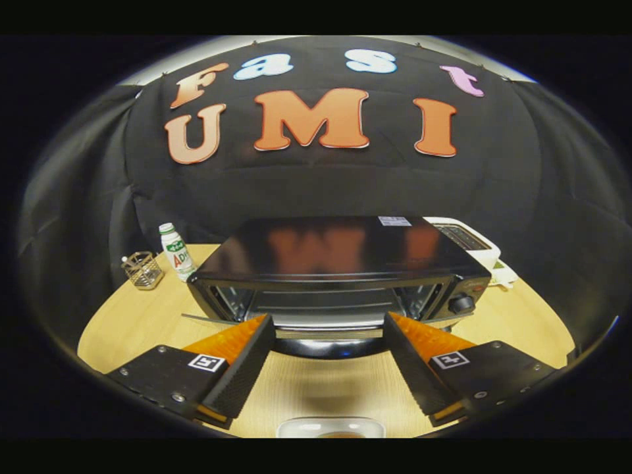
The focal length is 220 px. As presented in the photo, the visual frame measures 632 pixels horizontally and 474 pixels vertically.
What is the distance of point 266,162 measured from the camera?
75.7cm

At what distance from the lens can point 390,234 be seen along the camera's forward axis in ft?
1.023

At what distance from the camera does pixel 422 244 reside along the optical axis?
272 mm

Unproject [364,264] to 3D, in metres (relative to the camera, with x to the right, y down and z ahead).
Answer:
(0.053, 0.034, 0.230)

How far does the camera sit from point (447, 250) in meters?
0.251

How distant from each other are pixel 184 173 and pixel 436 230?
982 mm

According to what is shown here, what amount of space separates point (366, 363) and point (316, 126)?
79.7 centimetres

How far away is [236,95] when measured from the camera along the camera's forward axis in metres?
0.632

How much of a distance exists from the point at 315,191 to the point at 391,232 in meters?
0.519

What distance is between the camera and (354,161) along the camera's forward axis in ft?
2.381

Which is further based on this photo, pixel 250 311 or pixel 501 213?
pixel 501 213

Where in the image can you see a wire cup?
[142,269]

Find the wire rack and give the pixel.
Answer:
(324, 300)

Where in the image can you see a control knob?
(461, 304)

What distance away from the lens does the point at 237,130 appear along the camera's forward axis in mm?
705

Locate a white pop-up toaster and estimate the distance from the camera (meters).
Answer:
(469, 240), 0.365 meters

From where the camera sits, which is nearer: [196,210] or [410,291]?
[410,291]

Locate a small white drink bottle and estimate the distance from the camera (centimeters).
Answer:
[177,249], 45.7 centimeters

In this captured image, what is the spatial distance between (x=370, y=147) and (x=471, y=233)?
0.491 meters

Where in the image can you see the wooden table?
[118, 329]

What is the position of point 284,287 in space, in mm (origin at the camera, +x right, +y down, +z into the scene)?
(-32, 57, 209)

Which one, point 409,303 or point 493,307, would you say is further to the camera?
point 493,307

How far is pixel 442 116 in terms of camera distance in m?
0.592
